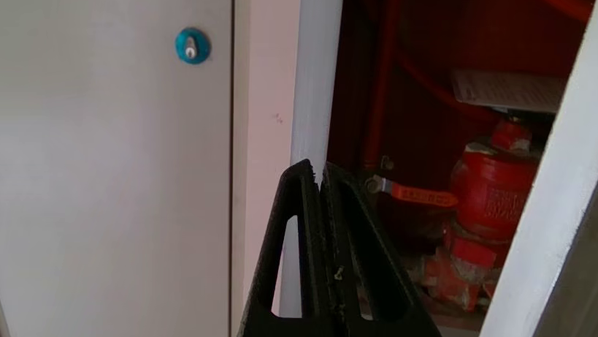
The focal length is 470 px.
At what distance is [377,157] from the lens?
589 millimetres

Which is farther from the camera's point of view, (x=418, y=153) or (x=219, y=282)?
(x=219, y=282)

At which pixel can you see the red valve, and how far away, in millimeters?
(491, 192), 540 millimeters

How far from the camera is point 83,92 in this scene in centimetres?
74.6

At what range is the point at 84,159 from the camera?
0.796 m

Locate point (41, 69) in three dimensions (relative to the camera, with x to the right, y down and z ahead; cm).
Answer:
(-40.4, -15.6, 73.8)

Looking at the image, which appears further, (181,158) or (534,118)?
(181,158)

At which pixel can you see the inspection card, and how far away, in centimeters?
(509, 90), 51.0 centimeters

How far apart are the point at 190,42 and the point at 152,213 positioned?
12.34 inches

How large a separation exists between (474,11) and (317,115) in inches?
9.99

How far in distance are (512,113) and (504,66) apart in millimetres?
88

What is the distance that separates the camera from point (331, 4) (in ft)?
1.417

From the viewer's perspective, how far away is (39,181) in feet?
2.711

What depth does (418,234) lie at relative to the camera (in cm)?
67.1

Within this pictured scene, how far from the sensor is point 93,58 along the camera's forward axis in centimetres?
72.0

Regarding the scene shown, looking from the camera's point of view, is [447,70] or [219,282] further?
[219,282]

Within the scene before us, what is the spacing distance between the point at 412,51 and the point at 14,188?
0.718 m

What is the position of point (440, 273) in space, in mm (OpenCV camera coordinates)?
(183, 136, 621)

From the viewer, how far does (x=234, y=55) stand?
689 mm
